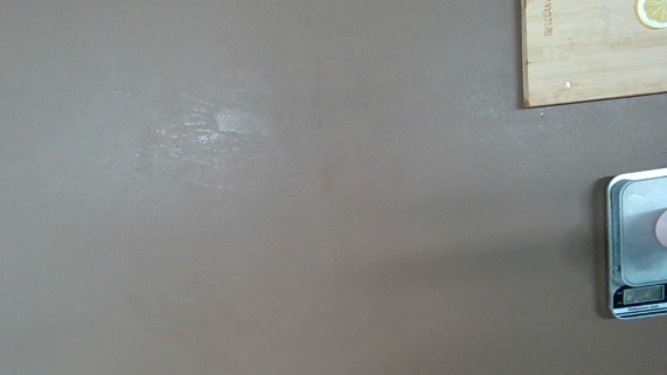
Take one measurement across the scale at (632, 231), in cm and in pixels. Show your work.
Physical span ≈ 20.3 cm
Edges: (636, 172), (636, 317)
Span in pixels = 317 - 172 = 145 px
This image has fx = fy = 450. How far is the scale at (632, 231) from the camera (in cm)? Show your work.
Depth = focal length × physical span / span in pixels = 450 × 20.3 / 145 = 63.0 cm
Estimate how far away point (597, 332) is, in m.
0.654
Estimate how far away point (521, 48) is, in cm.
58.7
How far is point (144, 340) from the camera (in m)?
0.668
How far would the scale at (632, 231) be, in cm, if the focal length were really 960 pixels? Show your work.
Depth = focal length × physical span / span in pixels = 960 × 20.3 / 145 = 134.4 cm
